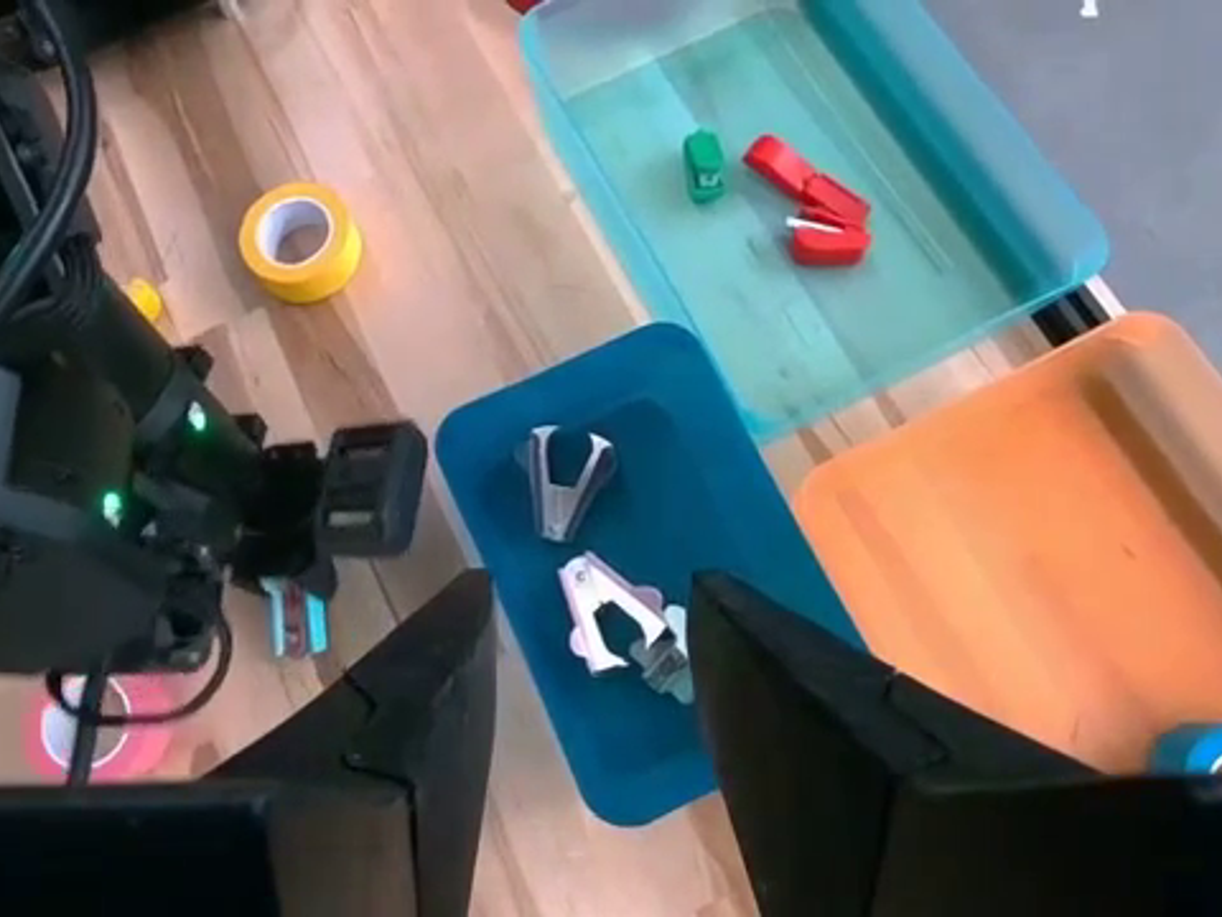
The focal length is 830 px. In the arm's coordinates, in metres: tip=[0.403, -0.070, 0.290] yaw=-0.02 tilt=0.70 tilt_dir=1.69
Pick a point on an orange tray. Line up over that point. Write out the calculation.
Orange tray: pixel (1019, 561)
Spot straight below the gripper: (623, 705)
Offset right in the image ≈ 0.192 m
Offset up in the image ≈ 0.065 m
Image right, in the arm's axes = (cos(yaw), sin(yaw)) = (cos(-0.02), sin(-0.02)) = (1.000, -0.020)
Image up, in the arm's axes = (-sin(yaw), cos(yaw)) = (0.020, 1.000)
Move = offset right × image right + offset up × image up = 0.192 × (1.000, -0.020) + 0.065 × (0.020, 1.000) = (0.193, 0.061) m
New position = tip + move = (0.403, -0.070) + (0.193, 0.061) = (0.596, -0.009) m
Distance to move = √(0.193² + 0.061²) = 0.202 m
Already lined up (within 0.02 m)? 0.202 ≥ 0.02, so no
